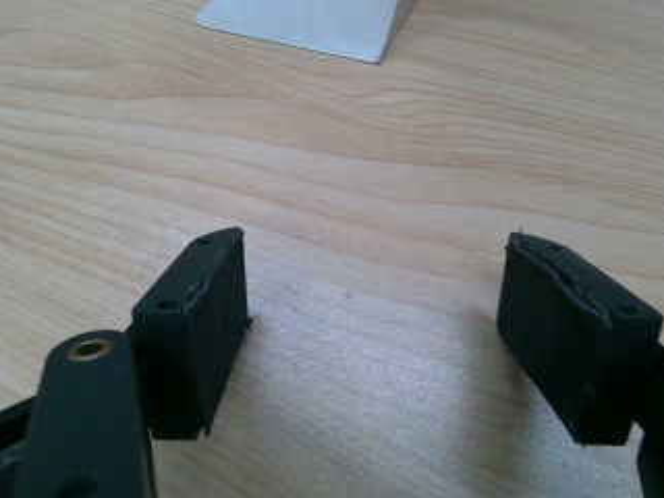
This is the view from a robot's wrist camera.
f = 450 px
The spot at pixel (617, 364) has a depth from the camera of 0.065m.
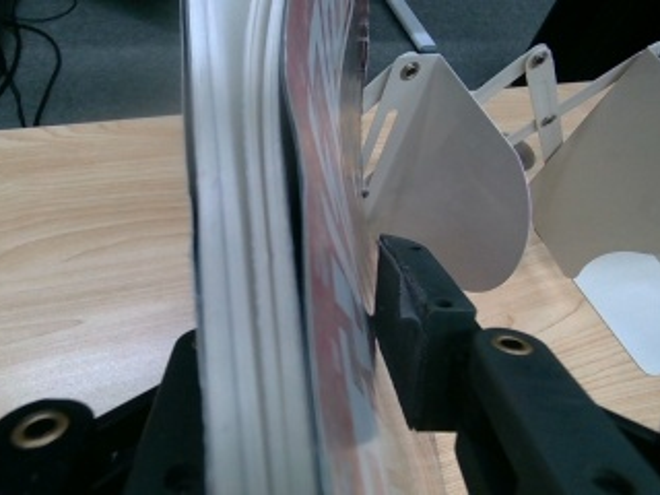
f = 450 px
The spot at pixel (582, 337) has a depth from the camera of 0.332m.
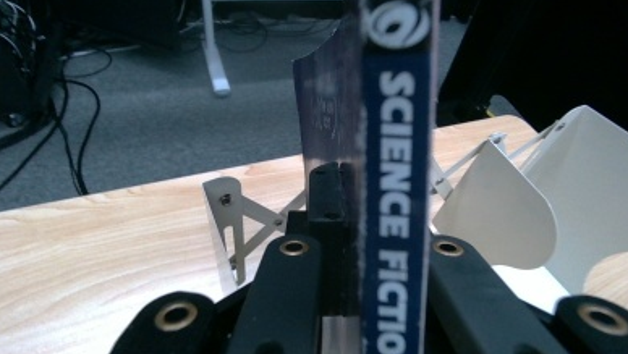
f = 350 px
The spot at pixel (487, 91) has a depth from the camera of 1.350m.
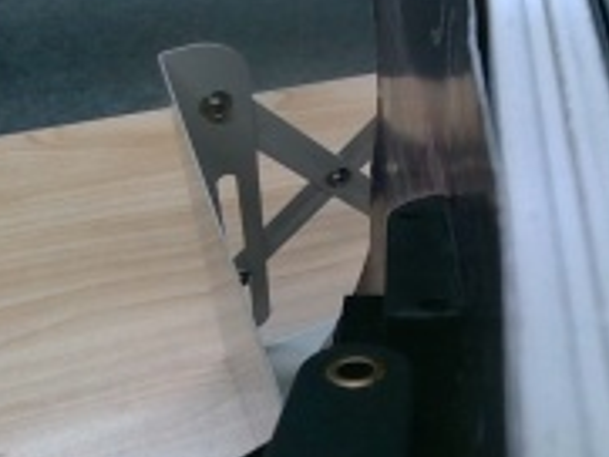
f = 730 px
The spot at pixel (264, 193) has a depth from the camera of 0.372m.
